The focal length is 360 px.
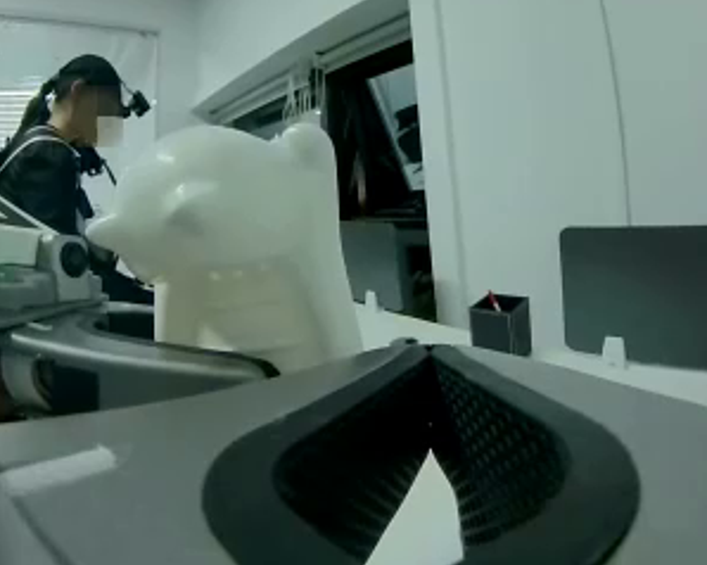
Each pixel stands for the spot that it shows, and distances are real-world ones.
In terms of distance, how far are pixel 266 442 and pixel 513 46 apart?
0.957 m

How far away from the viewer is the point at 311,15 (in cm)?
121.4

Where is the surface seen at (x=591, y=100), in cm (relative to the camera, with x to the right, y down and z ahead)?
(53.3, -37.9, 60.7)

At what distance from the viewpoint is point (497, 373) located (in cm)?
9.6

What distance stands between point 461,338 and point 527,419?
0.754 meters

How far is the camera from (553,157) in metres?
0.719

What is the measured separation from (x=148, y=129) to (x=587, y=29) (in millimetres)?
2679

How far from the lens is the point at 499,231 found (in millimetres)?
891

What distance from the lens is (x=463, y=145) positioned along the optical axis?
0.889m

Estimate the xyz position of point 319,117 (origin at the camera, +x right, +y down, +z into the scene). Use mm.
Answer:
(-195, -790, 1641)

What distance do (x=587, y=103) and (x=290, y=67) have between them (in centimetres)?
150.3

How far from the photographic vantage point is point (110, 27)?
189.6cm

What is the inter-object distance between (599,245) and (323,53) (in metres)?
1.476

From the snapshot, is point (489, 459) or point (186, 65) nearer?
point (489, 459)

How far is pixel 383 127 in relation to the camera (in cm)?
162.3

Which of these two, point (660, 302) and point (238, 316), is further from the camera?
point (660, 302)

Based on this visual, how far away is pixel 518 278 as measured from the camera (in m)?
0.893

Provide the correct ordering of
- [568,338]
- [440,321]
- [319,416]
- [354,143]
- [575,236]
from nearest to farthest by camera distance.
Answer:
[319,416] < [575,236] < [568,338] < [440,321] < [354,143]

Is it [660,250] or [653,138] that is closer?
[660,250]

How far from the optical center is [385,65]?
1364 millimetres

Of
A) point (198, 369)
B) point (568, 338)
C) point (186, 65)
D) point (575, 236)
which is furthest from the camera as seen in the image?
point (186, 65)

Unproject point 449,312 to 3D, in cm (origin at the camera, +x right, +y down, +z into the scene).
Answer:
(27.8, 9.5, 106.3)

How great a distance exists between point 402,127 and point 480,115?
78.2cm
